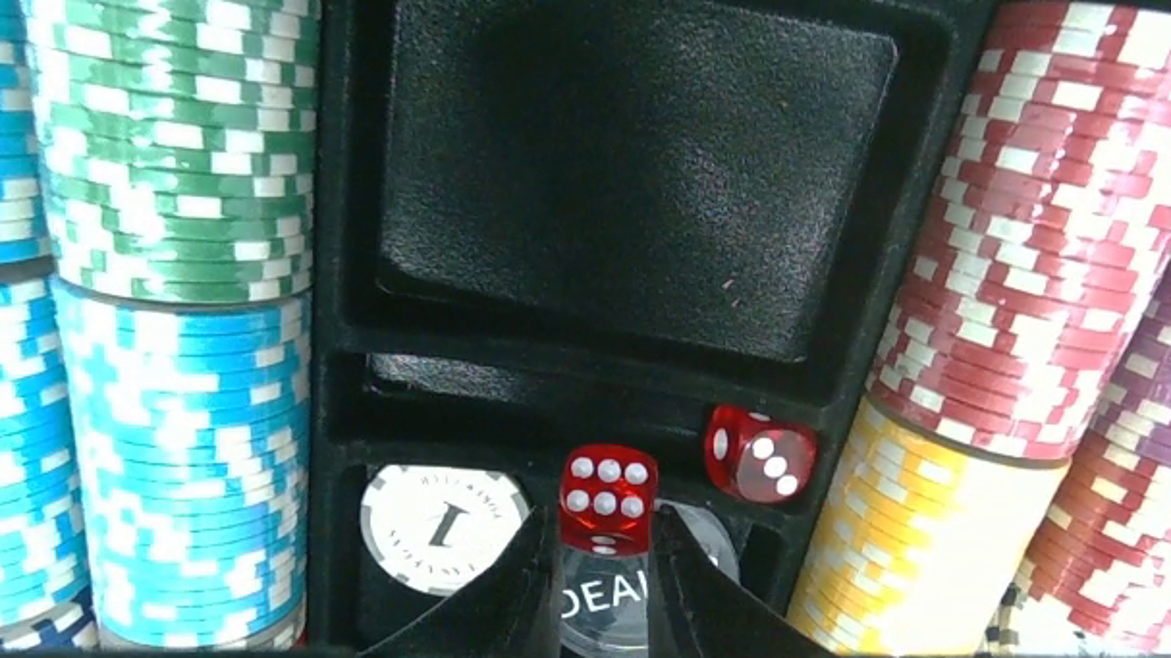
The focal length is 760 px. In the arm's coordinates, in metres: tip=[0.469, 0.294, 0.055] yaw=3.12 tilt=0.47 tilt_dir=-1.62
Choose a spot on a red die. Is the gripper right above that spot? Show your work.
Red die: pixel (606, 498)
Where the gripper would land: (606, 521)
Offset right in the image: about 0.001 m
Offset up in the image: about 0.010 m
Image right, in the arm's axes = (cos(yaw), sin(yaw)) = (cos(3.12), sin(3.12)) = (-1.000, 0.022)
Image up, in the arm's axes = (-sin(yaw), cos(yaw)) = (-0.022, -1.000)
Move = offset right * image right + offset up * image up = 0.001 * (-1.000, 0.022) + 0.010 * (-0.022, -1.000) = (-0.001, -0.010) m
Target = tip + move = (0.469, 0.294) + (-0.001, -0.010) = (0.468, 0.284) m
Length of the move = sqrt((-0.001)^2 + (-0.010)^2) = 0.010 m
Lined up (within 0.02 m)? 0.010 < 0.02, so yes
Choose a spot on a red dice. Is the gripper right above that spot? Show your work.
Red dice: pixel (761, 460)
Where the gripper would land: (606, 521)
Offset right in the image: about 0.031 m
Offset up in the image: about 0.011 m
Image right, in the arm's axes = (cos(yaw), sin(yaw)) = (cos(3.12), sin(3.12)) = (-1.000, 0.022)
Image up, in the arm's axes = (-sin(yaw), cos(yaw)) = (-0.022, -1.000)
Move = offset right * image right + offset up * image up = 0.031 * (-1.000, 0.022) + 0.011 * (-0.022, -1.000) = (-0.031, -0.010) m
Target = tip + move = (0.469, 0.294) + (-0.031, -0.010) = (0.438, 0.284) m
Length of the move = sqrt((-0.031)^2 + (-0.010)^2) = 0.033 m
Lined up (within 0.02 m)? 0.033 >= 0.02, so no
